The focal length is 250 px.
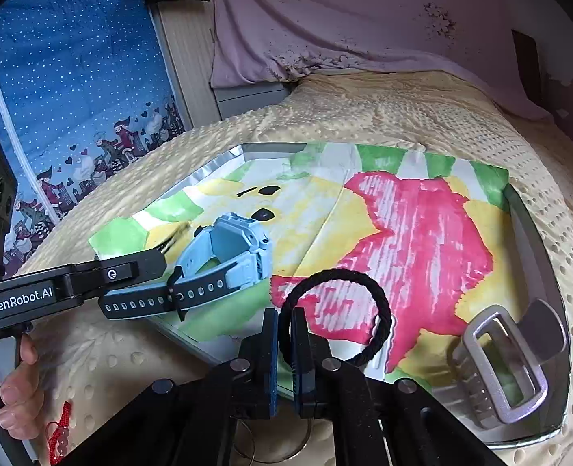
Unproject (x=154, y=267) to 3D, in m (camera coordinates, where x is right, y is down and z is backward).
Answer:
(-0.079, 0.020, -0.135)

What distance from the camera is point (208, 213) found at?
0.256m

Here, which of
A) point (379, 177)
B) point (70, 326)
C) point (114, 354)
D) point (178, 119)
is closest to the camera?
point (114, 354)

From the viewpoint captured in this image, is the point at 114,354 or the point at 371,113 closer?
the point at 114,354

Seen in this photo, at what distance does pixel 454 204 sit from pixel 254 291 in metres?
0.201

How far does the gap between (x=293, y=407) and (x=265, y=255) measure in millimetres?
88

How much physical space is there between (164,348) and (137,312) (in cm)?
3.4

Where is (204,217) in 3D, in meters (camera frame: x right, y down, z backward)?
(-0.084, -0.016, -0.250)

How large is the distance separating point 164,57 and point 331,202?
1.189 m

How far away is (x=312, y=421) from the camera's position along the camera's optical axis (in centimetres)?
9.8

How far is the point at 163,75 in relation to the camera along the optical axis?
869mm

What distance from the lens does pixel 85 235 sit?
0.257m

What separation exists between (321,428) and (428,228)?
176 mm

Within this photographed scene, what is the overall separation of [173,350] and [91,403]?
0.076 metres

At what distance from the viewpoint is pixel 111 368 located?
11.6 cm

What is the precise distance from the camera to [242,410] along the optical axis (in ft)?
0.199

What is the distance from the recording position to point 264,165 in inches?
12.41

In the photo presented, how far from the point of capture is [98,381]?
0.107 m

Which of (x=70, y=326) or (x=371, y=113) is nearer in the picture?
(x=70, y=326)

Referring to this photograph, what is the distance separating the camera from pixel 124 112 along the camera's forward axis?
74.0 centimetres

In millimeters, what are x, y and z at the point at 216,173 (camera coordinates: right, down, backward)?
(-89, -78, -306)

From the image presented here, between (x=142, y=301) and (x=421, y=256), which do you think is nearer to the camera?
(x=142, y=301)

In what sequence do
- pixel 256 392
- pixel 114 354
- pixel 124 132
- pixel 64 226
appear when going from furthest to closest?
1. pixel 124 132
2. pixel 64 226
3. pixel 114 354
4. pixel 256 392
